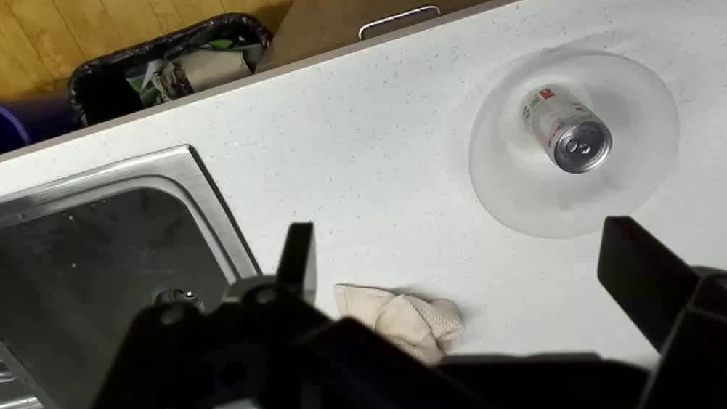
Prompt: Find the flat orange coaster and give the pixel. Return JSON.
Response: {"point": null}

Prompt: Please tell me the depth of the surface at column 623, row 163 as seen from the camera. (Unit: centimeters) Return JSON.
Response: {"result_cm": 56.6}

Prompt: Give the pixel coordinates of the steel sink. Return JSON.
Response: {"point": [208, 190]}

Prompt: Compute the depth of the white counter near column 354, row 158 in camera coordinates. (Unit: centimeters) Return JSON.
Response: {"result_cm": 61.1}

